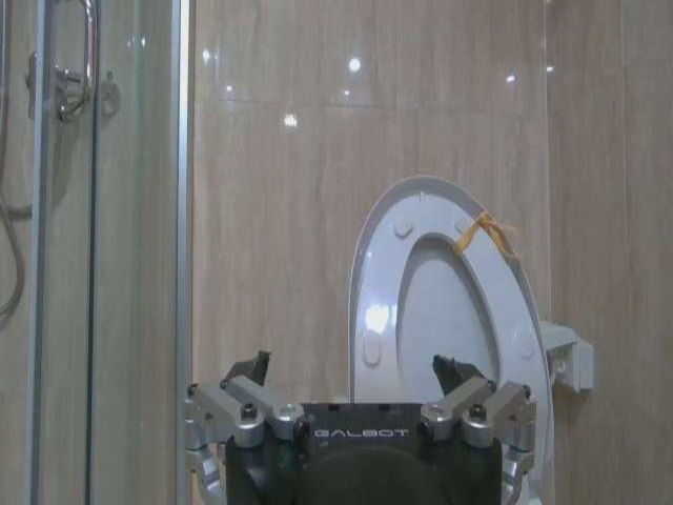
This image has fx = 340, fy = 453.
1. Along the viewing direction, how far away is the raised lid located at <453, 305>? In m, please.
0.713 m
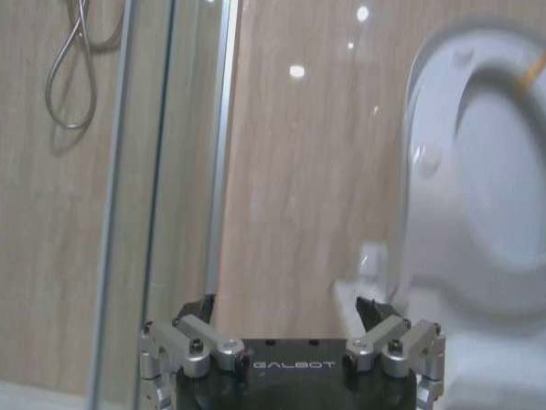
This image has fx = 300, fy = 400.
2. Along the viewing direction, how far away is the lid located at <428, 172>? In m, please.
0.510 m
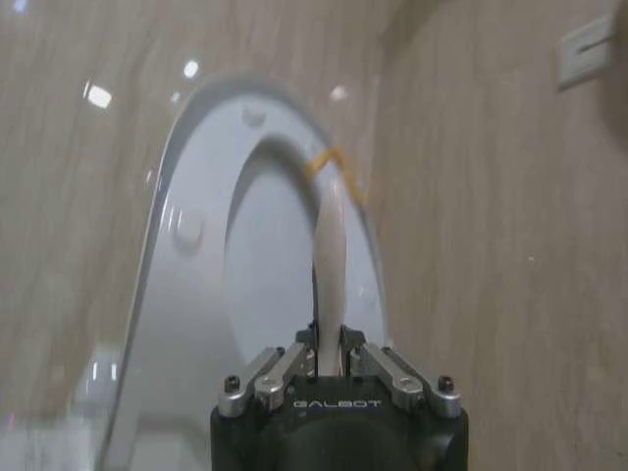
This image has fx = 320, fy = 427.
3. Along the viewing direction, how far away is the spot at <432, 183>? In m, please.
0.883 m
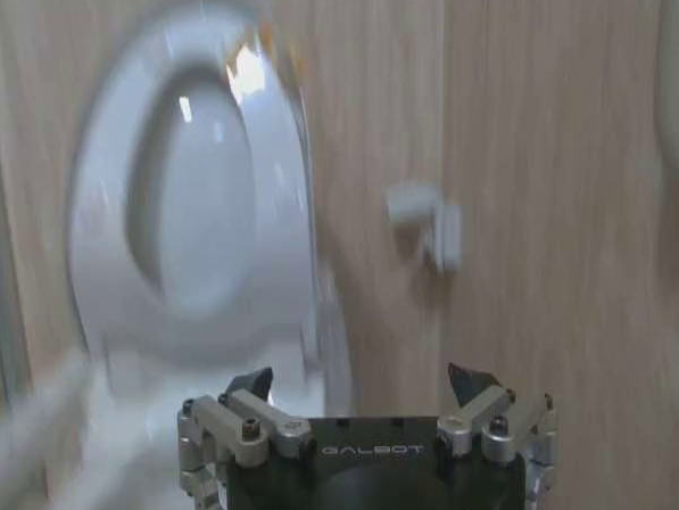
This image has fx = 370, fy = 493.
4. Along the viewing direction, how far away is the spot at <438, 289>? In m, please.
0.923 m
